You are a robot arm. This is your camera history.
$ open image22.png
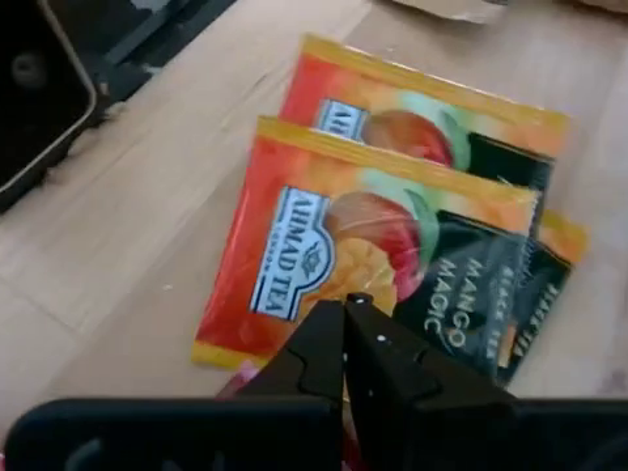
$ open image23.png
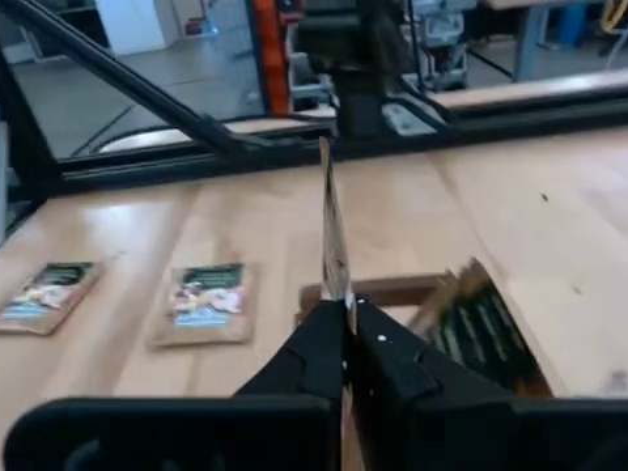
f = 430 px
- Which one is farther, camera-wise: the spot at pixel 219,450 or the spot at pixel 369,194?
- The spot at pixel 369,194
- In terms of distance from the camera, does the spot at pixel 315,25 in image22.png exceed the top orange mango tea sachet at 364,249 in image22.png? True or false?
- True
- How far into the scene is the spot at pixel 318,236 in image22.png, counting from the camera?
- 10.5 centimetres
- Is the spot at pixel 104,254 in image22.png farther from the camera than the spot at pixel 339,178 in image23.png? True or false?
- False
